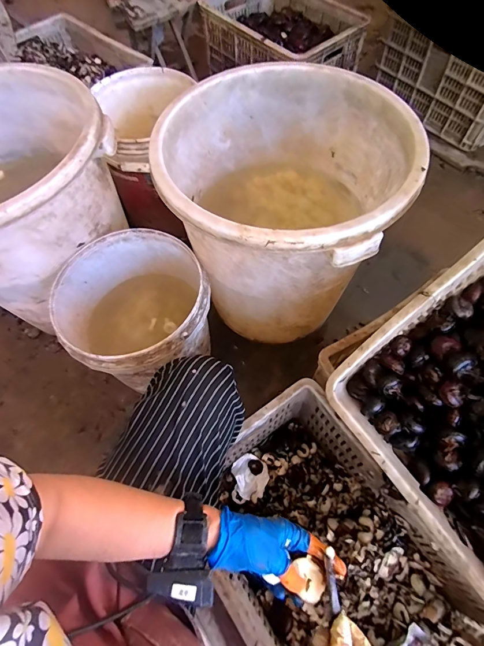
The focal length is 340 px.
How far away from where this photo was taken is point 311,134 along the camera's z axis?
796 mm

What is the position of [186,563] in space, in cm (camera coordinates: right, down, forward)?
(-5.8, 25.1, 35.8)

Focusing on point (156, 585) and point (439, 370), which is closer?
point (156, 585)

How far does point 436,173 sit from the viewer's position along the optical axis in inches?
50.10

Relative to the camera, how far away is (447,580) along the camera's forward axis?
0.546 meters

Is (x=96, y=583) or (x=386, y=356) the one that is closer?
(x=96, y=583)

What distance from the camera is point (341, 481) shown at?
2.261 ft

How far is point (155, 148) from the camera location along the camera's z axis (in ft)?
1.909

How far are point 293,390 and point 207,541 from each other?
11.97 inches

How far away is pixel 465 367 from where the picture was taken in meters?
0.454

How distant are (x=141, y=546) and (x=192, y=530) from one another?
5.3 centimetres

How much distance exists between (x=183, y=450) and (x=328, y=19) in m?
1.565

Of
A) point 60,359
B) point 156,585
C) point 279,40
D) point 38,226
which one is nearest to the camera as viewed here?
point 156,585

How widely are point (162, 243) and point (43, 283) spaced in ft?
0.836

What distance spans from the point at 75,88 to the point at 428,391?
824 mm

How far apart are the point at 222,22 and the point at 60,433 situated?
1.437 m

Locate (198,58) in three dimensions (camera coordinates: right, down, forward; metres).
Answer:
(-0.227, -1.377, 1.781)

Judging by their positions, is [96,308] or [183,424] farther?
[96,308]

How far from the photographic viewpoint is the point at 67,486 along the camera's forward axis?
1.084 feet

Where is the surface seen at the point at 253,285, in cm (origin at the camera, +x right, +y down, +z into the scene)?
(2.1, -6.9, 63.6)

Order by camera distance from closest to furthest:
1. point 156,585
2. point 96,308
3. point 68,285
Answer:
point 156,585 < point 68,285 < point 96,308

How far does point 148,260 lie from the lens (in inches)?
32.16

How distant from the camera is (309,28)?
1.225 m
